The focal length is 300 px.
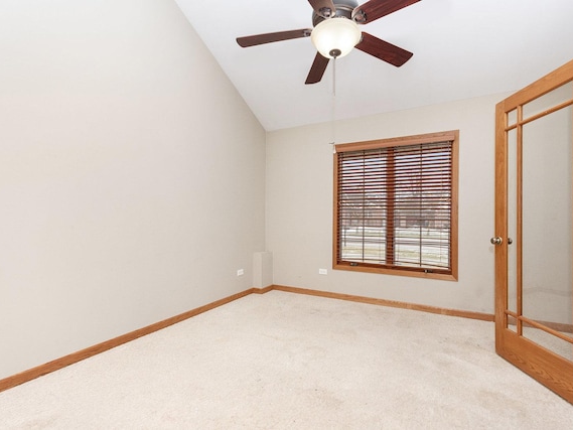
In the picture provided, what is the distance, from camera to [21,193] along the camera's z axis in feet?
6.95

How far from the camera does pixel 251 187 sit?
4.41 metres

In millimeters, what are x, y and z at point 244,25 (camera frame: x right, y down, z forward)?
(-455, -2057, 3238)

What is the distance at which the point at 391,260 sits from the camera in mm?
3847

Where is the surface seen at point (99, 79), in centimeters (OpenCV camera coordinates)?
(-158, -115, 256)

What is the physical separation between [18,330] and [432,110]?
174 inches

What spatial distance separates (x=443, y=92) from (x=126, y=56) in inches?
131

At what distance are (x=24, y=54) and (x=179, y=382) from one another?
2.54 meters

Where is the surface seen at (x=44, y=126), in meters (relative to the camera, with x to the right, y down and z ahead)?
(-1.77, -0.65, 2.24)

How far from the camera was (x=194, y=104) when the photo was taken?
347cm

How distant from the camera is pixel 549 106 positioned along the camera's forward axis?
2350 millimetres

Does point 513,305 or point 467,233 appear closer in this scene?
point 513,305

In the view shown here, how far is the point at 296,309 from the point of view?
145 inches

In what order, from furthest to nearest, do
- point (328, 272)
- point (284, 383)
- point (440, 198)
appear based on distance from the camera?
point (328, 272) → point (440, 198) → point (284, 383)

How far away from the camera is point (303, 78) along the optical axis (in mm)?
3665

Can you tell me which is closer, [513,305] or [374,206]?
[513,305]

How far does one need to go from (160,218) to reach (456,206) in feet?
10.8

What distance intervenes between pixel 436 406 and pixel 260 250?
319cm

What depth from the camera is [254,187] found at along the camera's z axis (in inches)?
176

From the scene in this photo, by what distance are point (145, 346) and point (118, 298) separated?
0.50m

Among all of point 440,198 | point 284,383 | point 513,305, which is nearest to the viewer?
point 284,383

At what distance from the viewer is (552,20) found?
2494 mm

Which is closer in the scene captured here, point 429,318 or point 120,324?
point 120,324
